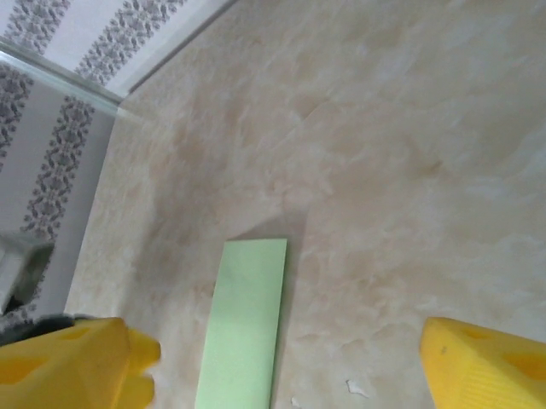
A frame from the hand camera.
Work out how far the green paper at (235, 377) is from the camera's viewpoint. I need it in cm. Round it.
29 centimeters
Operator check: the green paper at (235, 377) left or right of TCP?
Left
Seen from my wrist camera, is the green paper at (235, 377) above or below my line, and how far, in cm? Round it.
Down: 19 centimeters
